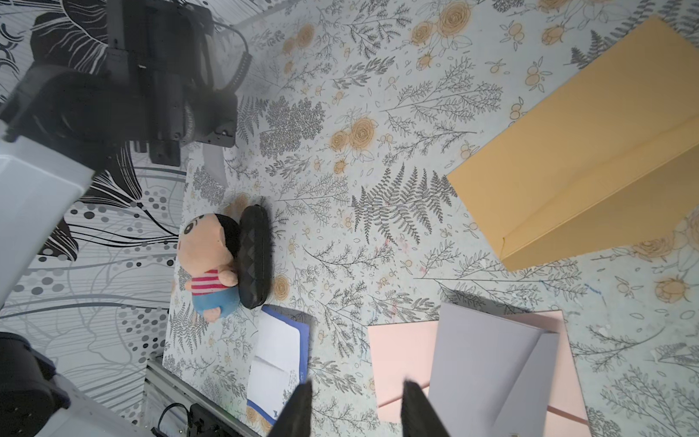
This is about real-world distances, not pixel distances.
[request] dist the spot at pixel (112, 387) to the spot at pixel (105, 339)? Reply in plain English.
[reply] The Euclidean distance from the spot at pixel (112, 387) to the spot at pixel (105, 339) measures 11.0 cm.
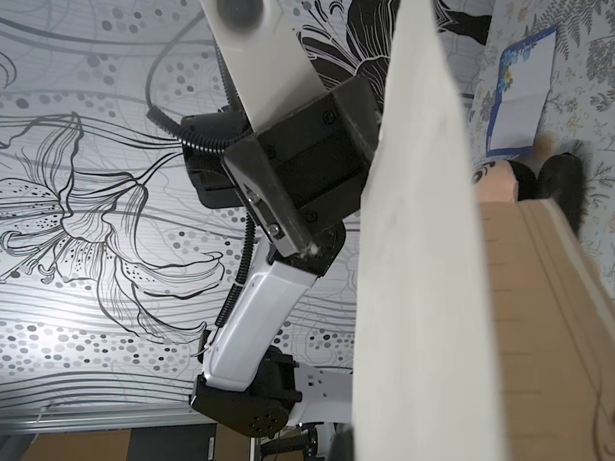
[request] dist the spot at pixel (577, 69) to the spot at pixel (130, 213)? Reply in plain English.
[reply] The Euclidean distance from the spot at pixel (577, 69) to the spot at pixel (130, 213) measures 76.0 cm.
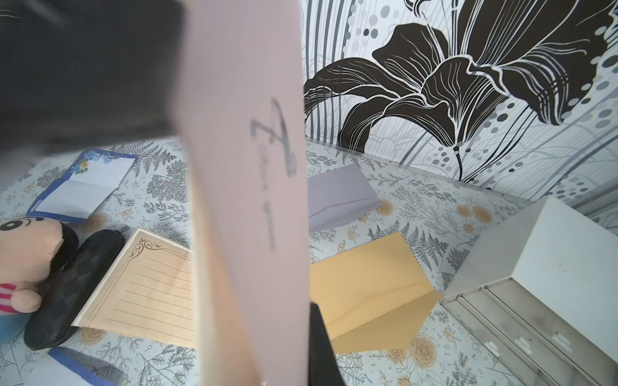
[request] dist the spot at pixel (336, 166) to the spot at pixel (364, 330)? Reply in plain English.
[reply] The Euclidean distance from the spot at pixel (336, 166) to the spot at pixel (364, 330) measures 31.4 cm.
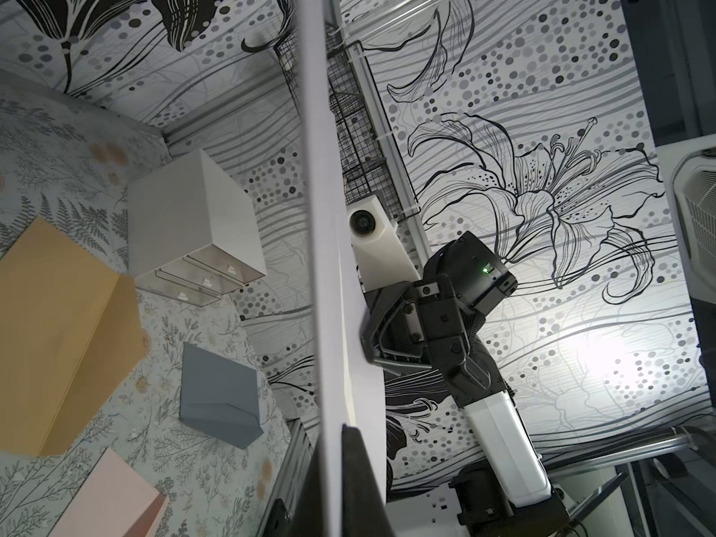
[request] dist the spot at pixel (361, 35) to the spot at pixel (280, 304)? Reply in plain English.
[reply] The Euclidean distance from the spot at pixel (361, 35) to the spot at pixel (280, 304) measures 58.1 cm.
